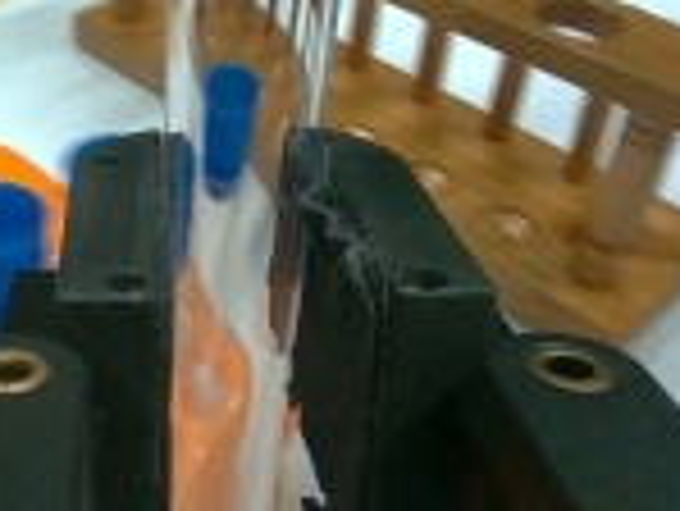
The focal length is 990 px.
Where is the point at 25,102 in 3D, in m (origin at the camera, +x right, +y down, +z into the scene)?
(-0.119, -0.058, 0.361)

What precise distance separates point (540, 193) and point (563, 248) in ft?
0.087

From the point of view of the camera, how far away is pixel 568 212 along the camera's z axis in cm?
32.5

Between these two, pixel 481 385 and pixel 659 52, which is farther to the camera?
pixel 659 52

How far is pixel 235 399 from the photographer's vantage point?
0.095 meters

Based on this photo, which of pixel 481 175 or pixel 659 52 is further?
pixel 481 175

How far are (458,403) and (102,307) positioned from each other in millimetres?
27

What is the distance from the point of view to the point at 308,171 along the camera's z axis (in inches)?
3.15

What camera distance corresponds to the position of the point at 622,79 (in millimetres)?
253

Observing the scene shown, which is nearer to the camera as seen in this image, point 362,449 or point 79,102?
point 362,449

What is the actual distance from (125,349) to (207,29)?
0.024m

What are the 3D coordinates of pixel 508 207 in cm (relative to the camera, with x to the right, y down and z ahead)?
(5.0, -1.5, 32.3)

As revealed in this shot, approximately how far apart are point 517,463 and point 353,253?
20mm

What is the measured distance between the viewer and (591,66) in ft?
0.840

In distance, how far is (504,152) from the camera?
346mm

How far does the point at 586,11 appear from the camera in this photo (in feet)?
0.909

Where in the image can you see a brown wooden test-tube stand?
[540, 88]

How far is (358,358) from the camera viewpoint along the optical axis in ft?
0.252
